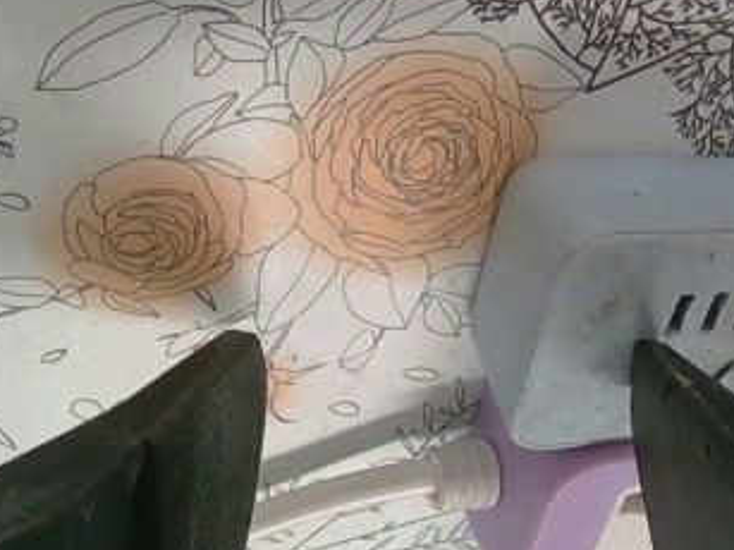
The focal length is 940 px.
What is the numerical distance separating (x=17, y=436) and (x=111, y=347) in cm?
2.4

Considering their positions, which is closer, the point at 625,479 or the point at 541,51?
the point at 541,51

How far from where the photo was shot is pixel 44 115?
128mm

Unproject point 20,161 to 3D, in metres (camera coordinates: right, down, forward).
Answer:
(-0.048, -0.016, 0.132)

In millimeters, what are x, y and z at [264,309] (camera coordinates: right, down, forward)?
(-17, 6, 159)

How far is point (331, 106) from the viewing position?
0.451 feet

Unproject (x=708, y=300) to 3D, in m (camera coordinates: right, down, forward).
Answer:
(0.054, 0.004, 0.143)

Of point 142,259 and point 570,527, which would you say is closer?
point 142,259

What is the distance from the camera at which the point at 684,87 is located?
151mm

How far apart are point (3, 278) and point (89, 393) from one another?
27 millimetres

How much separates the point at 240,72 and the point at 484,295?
0.194 feet

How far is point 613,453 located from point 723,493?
2.65 inches

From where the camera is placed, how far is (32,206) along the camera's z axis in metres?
0.14

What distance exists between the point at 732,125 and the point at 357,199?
0.222 ft

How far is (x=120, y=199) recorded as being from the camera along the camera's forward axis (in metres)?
0.14

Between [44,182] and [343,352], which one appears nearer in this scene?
[44,182]

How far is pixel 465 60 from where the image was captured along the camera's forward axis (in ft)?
0.45

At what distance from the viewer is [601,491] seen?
0.16 metres

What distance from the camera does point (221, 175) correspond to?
0.461ft

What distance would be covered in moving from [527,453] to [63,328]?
82 millimetres

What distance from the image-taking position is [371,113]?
14.0 cm
